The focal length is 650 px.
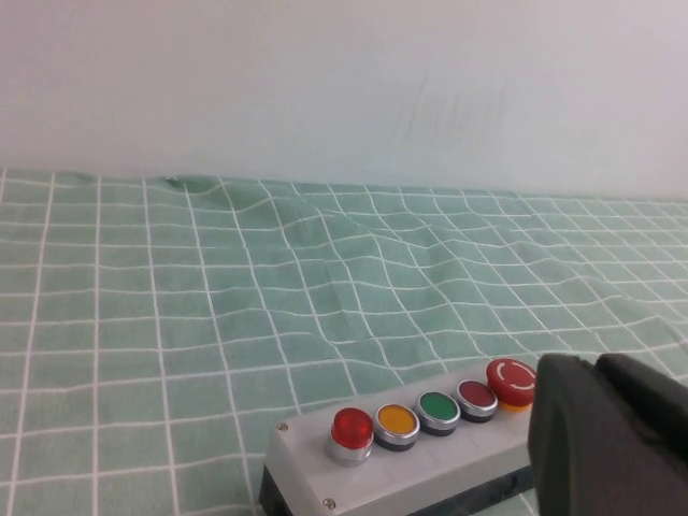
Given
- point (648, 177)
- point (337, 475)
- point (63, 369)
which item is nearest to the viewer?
point (337, 475)

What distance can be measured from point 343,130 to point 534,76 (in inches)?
10.04

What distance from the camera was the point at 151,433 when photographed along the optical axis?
1.490 feet

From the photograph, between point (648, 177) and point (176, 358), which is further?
point (648, 177)

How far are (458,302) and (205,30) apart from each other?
0.39 meters

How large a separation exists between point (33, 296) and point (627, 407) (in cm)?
54.8

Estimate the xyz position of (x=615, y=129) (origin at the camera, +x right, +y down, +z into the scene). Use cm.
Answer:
(38.8, -19.1, 91.6)

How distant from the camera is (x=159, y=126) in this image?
735 millimetres

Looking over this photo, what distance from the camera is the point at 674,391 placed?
0.10 m

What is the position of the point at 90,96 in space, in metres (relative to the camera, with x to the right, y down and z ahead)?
(-0.261, -0.180, 0.696)

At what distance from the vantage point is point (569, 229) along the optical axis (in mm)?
843

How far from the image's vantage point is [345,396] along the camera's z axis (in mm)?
512

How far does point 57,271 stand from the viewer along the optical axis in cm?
58.8

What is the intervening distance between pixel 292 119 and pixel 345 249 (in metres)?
0.18

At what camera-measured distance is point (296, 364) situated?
21.07 inches

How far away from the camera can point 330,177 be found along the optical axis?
83.2 cm

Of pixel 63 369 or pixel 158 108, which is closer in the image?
pixel 63 369

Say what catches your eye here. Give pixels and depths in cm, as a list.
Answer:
- mushroom button (512, 378): 43.9 cm
